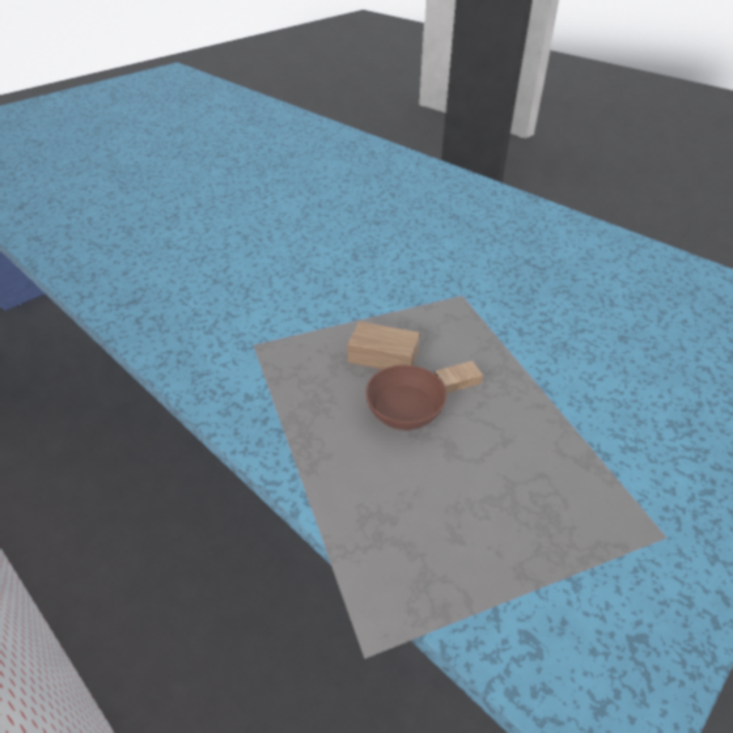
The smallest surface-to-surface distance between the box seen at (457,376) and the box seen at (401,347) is 33 mm.
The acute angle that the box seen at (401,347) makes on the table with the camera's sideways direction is 16 degrees.
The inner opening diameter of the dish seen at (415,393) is 98 mm.
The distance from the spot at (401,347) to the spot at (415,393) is 66 mm.
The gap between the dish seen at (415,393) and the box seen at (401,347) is 11 mm.
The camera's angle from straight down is 47 degrees.
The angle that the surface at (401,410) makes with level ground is 0 degrees.
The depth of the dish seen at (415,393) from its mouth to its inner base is 26 mm.
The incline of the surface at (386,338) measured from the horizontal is 0 degrees.
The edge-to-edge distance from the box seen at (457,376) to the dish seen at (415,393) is 10 mm.
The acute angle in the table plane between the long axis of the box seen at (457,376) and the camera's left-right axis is 21 degrees.
